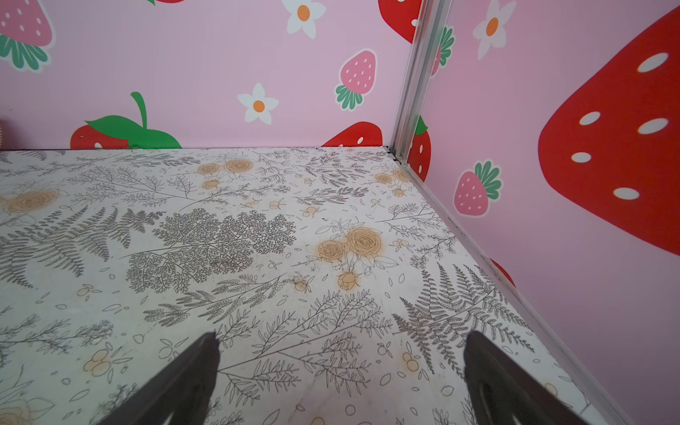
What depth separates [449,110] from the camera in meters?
0.397

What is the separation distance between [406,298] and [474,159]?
0.227 m

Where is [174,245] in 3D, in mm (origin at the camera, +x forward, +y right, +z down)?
(252, -164, 30)

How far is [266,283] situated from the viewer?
233 mm

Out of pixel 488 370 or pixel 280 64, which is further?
pixel 280 64

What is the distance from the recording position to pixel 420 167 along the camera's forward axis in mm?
485

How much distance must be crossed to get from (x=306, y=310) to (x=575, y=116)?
0.298 meters

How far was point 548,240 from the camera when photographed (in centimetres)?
26.6

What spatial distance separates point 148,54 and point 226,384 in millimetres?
408

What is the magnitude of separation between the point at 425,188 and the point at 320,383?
1.216ft

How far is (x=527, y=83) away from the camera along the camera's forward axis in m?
0.272

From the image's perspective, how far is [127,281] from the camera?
218mm

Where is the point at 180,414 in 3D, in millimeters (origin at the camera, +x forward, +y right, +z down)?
(81, -50, 59)

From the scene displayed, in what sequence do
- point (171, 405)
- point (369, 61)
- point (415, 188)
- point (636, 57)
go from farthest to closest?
point (369, 61), point (415, 188), point (636, 57), point (171, 405)

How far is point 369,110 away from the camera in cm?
47.8

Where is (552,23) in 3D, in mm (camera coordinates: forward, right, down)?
(243, 211, -176)

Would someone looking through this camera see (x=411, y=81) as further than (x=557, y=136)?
Yes

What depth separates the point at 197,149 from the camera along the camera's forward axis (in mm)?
396

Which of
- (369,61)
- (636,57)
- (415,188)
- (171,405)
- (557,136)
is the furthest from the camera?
(369,61)

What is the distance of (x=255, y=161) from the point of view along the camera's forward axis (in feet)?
1.277

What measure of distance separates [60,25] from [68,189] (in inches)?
7.77

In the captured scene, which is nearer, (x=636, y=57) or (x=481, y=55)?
(x=636, y=57)

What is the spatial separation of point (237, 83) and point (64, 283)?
31.5 centimetres
